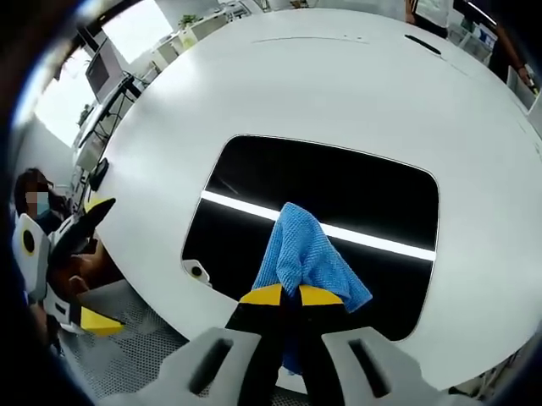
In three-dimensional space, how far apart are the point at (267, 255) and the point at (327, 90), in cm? 21.4 cm
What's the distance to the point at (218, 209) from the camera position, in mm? 166 mm
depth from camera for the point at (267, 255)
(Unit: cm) 12.0 cm
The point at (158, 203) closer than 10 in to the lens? Yep
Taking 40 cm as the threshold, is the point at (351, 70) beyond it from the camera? Nope
